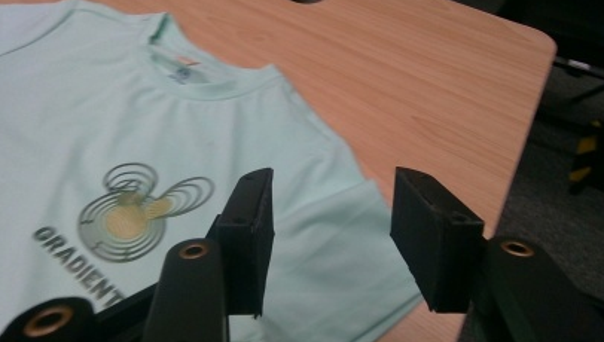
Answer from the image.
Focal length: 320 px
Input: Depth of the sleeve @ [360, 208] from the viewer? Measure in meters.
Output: 0.206
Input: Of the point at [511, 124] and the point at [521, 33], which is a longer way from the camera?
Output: point at [521, 33]
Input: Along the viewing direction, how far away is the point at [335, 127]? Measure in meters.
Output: 0.245
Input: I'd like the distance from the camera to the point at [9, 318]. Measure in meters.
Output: 0.163
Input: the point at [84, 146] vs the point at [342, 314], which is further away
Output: point at [84, 146]
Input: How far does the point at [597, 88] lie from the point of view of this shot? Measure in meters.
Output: 0.991
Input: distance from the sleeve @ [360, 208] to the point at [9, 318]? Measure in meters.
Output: 0.196
